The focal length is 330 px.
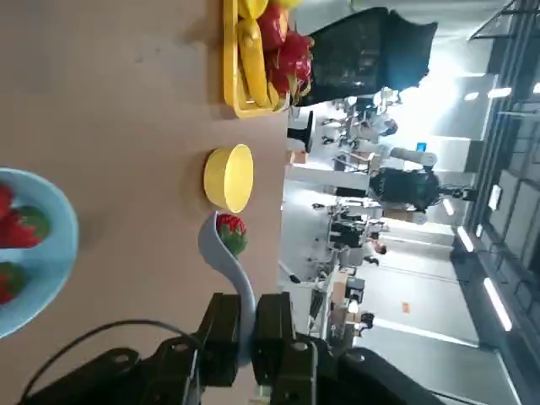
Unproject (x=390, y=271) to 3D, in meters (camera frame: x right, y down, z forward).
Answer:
(2.542, 1.412, 7.039)

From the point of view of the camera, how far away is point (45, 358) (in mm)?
313

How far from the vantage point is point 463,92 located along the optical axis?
19.283 ft

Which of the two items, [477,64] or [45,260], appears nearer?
[45,260]

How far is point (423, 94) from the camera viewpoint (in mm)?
6017

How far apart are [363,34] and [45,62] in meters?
1.391

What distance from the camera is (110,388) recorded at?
0.088 metres

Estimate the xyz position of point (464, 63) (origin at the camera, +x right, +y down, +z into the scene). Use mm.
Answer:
(3398, -2523, 5729)

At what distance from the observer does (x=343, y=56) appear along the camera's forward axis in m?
1.480

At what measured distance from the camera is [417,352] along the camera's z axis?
543.9 centimetres

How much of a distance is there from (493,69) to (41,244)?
7.124m

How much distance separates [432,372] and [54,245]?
612.1 cm

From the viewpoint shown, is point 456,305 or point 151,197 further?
point 456,305

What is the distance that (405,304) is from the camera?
633.9 cm

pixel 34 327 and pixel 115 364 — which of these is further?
pixel 34 327

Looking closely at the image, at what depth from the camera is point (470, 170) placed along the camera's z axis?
20.594 ft

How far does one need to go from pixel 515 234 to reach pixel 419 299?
2.039 m
